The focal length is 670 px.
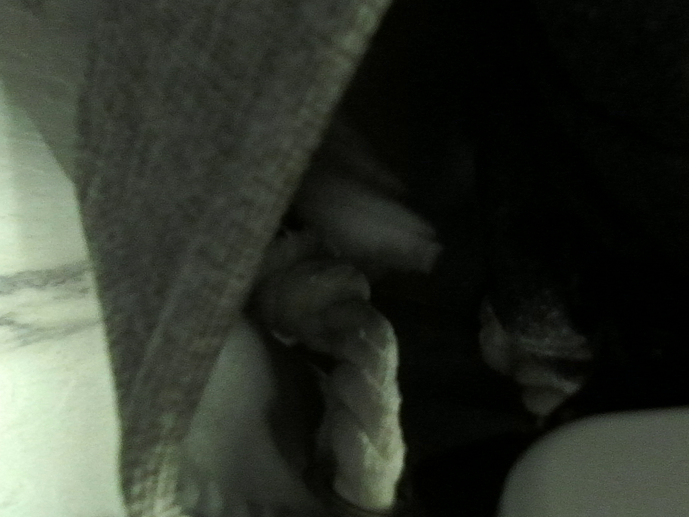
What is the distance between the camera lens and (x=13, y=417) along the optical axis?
215 millimetres

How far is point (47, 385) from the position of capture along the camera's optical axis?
0.703ft

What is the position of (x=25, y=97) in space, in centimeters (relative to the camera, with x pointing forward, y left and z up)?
(17.7, 7.9, 4.0)

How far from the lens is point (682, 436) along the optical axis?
0.231 feet

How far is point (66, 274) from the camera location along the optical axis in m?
0.201

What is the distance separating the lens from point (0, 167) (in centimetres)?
18.2

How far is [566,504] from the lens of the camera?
6.6 cm

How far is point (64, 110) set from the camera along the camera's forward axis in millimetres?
180

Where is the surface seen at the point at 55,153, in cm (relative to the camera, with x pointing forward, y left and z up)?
(18.5, 7.5, 2.7)

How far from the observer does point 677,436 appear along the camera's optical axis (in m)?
0.070

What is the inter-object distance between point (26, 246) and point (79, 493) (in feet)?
0.307

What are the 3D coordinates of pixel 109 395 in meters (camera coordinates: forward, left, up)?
(0.223, 0.075, -0.044)

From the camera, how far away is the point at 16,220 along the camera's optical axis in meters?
0.190
